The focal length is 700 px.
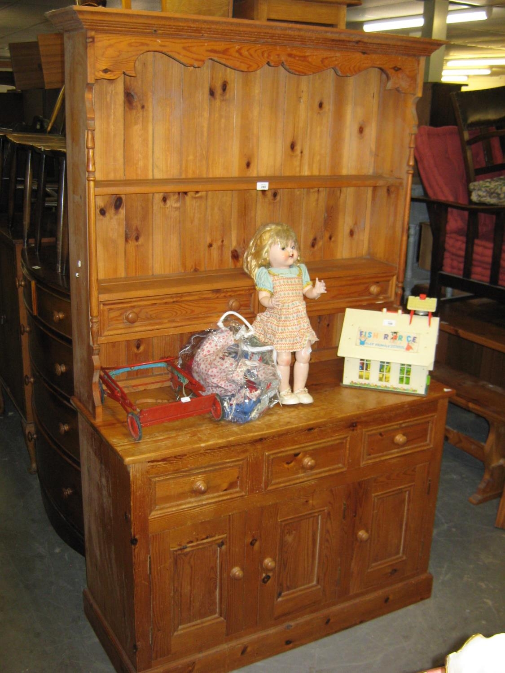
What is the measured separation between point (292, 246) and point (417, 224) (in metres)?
2.37

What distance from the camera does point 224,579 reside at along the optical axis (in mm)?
2123

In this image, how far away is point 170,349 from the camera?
242cm

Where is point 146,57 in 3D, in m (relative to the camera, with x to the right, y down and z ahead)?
(-0.32, -0.84, 2.11)

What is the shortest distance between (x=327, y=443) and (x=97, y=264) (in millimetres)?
903

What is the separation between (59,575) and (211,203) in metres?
1.51

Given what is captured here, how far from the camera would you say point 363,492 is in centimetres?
233

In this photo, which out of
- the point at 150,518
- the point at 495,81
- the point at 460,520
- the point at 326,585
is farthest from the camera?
the point at 495,81

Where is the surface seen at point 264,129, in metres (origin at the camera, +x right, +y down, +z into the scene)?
(0.04, -0.71, 2.38)

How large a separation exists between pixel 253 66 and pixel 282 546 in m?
1.48

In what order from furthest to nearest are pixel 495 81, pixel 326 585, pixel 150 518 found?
1. pixel 495 81
2. pixel 326 585
3. pixel 150 518

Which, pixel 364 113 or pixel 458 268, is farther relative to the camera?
pixel 458 268

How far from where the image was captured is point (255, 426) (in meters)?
2.09

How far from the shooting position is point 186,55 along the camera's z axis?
1.94 meters

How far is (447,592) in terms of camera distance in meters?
2.61

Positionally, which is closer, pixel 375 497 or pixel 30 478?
pixel 375 497

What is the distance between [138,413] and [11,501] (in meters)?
1.51

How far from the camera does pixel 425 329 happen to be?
7.69 feet

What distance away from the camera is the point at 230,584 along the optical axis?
2.14 meters

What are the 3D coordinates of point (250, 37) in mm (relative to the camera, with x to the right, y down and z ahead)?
(-5, -861, 2010)

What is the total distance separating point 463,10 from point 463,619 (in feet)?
18.0

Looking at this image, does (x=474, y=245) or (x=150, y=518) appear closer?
(x=150, y=518)

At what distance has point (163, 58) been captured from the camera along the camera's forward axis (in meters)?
2.13
